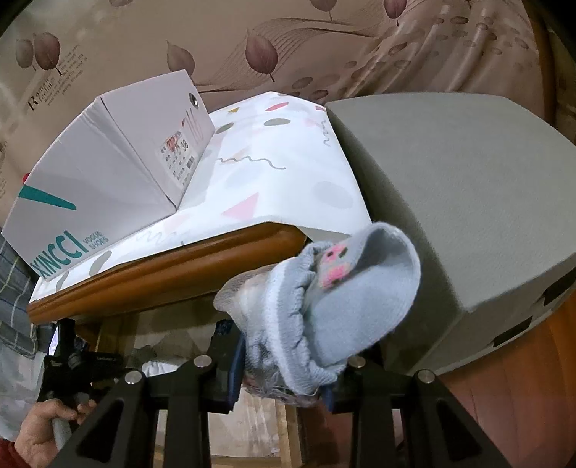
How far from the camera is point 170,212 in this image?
16.9cm

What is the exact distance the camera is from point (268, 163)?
0.18 meters

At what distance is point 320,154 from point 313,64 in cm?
30.0

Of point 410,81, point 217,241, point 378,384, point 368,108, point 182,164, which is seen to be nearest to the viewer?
point 378,384

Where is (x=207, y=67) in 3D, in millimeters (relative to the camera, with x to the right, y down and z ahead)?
(-149, -326, 353)

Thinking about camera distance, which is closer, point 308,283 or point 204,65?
point 308,283

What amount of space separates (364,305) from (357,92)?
1.414 ft

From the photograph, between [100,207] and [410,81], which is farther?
[410,81]

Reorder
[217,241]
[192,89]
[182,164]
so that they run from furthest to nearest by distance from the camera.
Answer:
1. [192,89]
2. [182,164]
3. [217,241]

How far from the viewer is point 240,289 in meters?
0.11

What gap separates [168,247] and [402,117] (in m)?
0.31

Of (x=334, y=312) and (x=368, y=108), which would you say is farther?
(x=368, y=108)

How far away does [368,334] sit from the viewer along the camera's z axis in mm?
60

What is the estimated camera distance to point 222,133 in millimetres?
297

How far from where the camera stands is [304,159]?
190mm

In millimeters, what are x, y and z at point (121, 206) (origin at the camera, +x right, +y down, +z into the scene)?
(-133, -25, 155)

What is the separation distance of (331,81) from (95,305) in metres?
0.52

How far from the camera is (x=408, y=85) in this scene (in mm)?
355

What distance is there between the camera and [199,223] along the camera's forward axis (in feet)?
0.48

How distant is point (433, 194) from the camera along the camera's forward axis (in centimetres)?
15.1

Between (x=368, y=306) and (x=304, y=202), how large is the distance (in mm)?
97

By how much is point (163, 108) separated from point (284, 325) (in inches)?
8.83

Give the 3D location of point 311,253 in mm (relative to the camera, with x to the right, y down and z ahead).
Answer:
(9, 7, 85)
